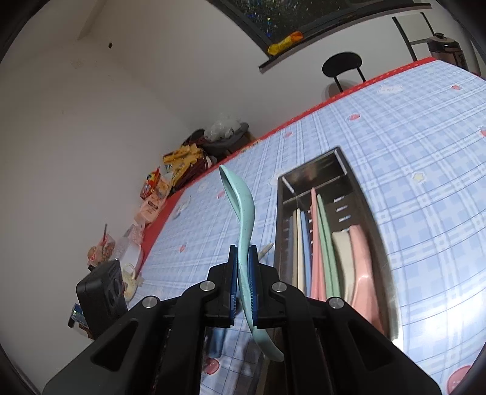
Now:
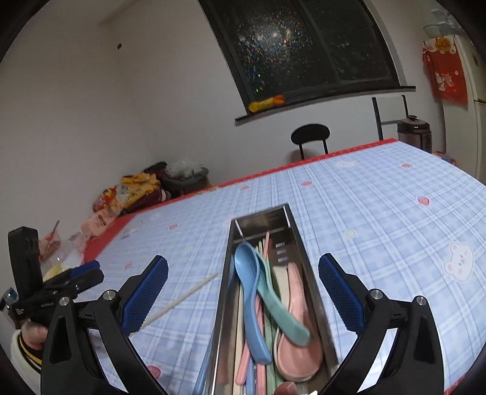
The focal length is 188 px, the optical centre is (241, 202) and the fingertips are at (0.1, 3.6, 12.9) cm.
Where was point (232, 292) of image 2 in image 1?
[289, 270]
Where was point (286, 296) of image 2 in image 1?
[351, 275]
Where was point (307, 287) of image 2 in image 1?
[376, 261]
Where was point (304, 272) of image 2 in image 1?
[371, 239]
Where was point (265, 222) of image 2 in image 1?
[317, 172]
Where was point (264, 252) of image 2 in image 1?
[321, 213]
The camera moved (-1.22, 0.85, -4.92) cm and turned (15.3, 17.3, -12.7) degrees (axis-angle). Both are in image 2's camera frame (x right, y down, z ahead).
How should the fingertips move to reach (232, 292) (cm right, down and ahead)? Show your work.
Same point in image 1: (289, 270)
Lens distortion: small
Without the rotation = (289, 270) rotated by (-15.3, -17.3, 12.7) degrees = (210, 336)
Shift in y = 336 - 292 = 44 px
Pixels from centre = 336 - 202 = 134 px
Depth = (focal length * move down - pixels from centre * move ahead) / shift = (188 * 0.85 - 134 * (-4.92)) / 44 = (159.8 - (-659.28)) / 44 = 819.08 / 44 = 18.6 cm
Right of the camera ≈ -1.0 cm
Down from the camera ≈ 9.8 cm
Offset = (right, down, depth) - fingertips = (-1.0, 9.8, 18.6) - (0.1, 3.6, 12.9) = (-1.1, 6.2, 5.7) cm
If I closed now, would that point be between the fingertips? no
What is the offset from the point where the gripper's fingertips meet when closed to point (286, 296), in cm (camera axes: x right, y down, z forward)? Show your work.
Same point in image 1: (351, 275)
Lens distortion: significant, but it mostly cancels in the depth
Without the rotation = (351, 275) rotated by (-15.3, -17.3, 12.7) degrees = (272, 346)
Shift in y = 346 - 296 = 50 px
Pixels from centre = 346 - 202 = 144 px
Depth = (focal length * move down - pixels from centre * move ahead) / shift = (188 * 0.85 - 144 * (-4.92)) / 50 = (159.8 - (-708.48)) / 50 = 868.28 / 50 = 17.4 cm
Right of the camera ≈ 4.7 cm
Down from the camera ≈ 9.9 cm
Offset = (right, down, depth) - fingertips = (4.7, 9.9, 17.4) - (0.1, 3.6, 12.9) = (4.6, 6.3, 4.5) cm
If I closed now, would that point be between the fingertips? no
